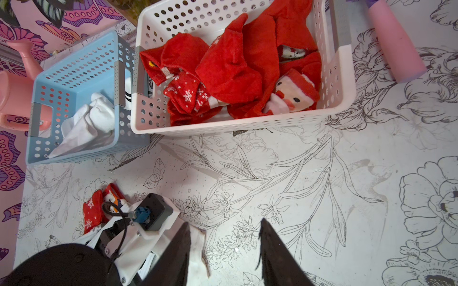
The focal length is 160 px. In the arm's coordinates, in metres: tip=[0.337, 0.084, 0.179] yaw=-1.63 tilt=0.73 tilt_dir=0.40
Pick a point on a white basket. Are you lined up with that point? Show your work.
White basket: at (202, 18)
Going straight down, the gripper lands at: (265, 194)
Offset right in the image ~ -0.095 m
Offset up in the image ~ 0.287 m
Image right, in the arm's axes = (cos(yaw), sin(yaw)) = (cos(-1.63), sin(-1.63)) = (-0.059, -0.998)
Image up, in the arm's axes = (-sin(yaw), cos(yaw)) = (0.998, -0.059)
Move = offset right * image right + offset up * image up = -0.095 * (-0.059, -0.998) + 0.287 * (0.998, -0.059) = (0.292, 0.078) m
Goal = tip + move = (0.337, 0.084) + (0.292, 0.078) = (0.629, 0.162) m
Length of the move = sqrt(0.292**2 + 0.078**2) = 0.302 m
Lined up (within 0.02 m)? 0.302 >= 0.02, so no
